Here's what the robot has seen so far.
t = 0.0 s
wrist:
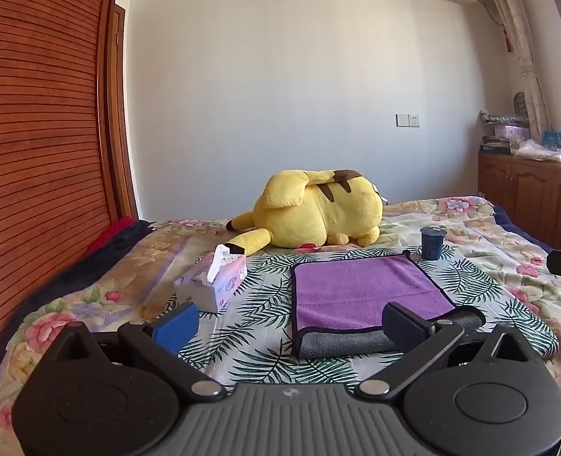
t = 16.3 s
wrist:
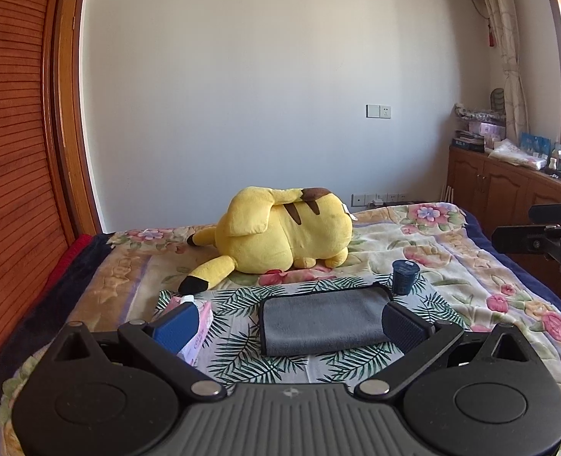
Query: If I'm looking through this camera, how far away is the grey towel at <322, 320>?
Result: 52.2 cm
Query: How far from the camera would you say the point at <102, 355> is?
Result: 6.6 cm
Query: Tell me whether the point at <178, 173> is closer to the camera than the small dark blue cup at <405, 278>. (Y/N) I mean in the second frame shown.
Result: N
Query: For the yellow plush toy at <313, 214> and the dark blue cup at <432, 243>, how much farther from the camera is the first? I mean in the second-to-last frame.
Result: 18.6 cm
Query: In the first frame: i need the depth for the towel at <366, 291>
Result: 48.0 cm
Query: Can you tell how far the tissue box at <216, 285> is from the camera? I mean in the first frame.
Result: 45.4 cm
